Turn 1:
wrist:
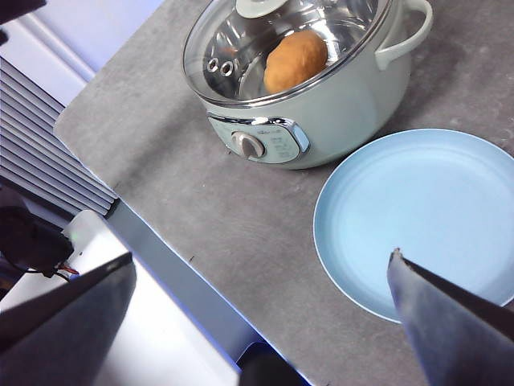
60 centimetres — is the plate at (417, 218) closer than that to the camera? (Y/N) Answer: Y.
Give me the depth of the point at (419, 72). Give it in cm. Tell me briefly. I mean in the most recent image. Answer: Approximately 45.1 centimetres.
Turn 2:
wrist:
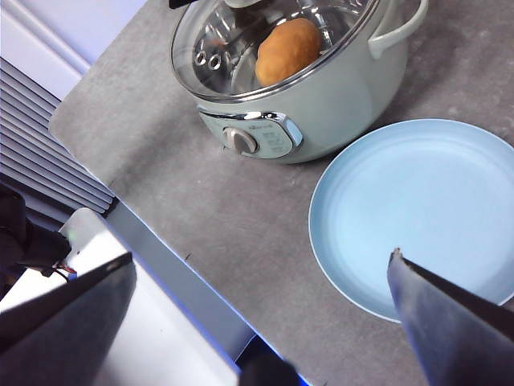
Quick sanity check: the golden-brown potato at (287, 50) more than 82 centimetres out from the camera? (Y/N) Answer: N.
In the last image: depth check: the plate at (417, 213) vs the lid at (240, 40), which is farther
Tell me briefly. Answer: The lid is deeper.
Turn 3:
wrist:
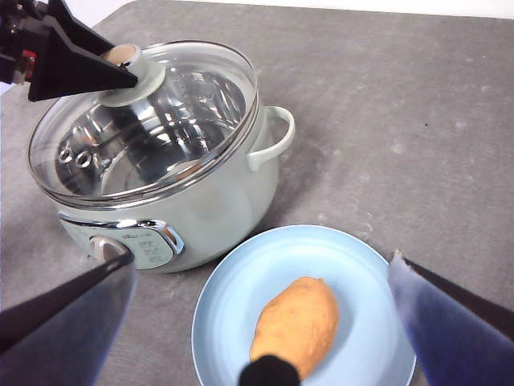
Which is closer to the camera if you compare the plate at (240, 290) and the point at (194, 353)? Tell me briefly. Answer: The point at (194, 353) is closer.
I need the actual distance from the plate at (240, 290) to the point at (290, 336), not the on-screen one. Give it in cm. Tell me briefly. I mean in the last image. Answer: My estimate is 10.0 centimetres.
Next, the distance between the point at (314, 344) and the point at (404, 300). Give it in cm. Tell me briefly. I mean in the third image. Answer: Estimated: 19.3 centimetres.
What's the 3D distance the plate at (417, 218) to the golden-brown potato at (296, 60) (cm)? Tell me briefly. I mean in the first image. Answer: I'd say 21.2 centimetres.
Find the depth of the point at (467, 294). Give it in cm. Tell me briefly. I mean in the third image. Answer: Close to 10.0 centimetres.
